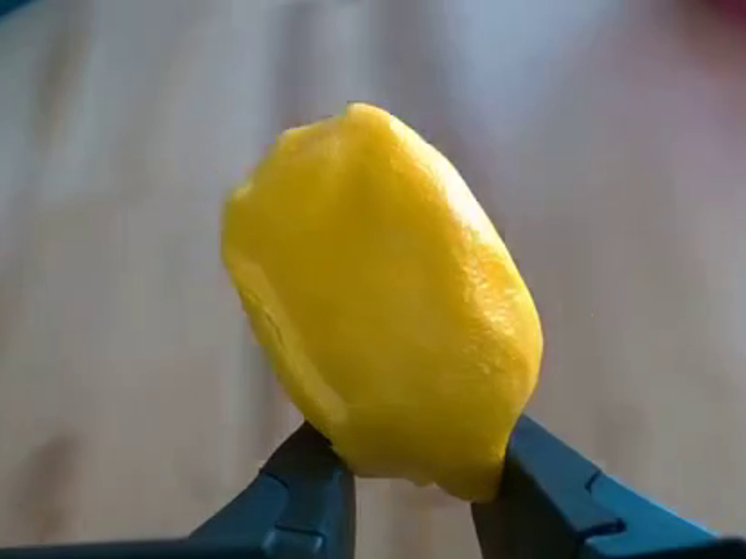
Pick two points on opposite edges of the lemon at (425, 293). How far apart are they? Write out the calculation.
Physical size ≈ 3.6 cm
Edge pixels: (279, 375), (505, 249)
Size in the image = √((505 − 279)² + (375 − 249)²) = 259 px
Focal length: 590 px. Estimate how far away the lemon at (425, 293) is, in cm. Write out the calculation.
Distance = focal length × physical size / size in the image = 590 × 3.6 / 259 = 8.2 cm
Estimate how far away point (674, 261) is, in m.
0.218
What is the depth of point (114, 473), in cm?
18.9
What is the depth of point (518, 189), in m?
0.229
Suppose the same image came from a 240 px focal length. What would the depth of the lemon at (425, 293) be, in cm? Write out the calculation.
Distance = focal length × physical size / size in the image = 240 × 3.6 / 259 = 3.3 cm
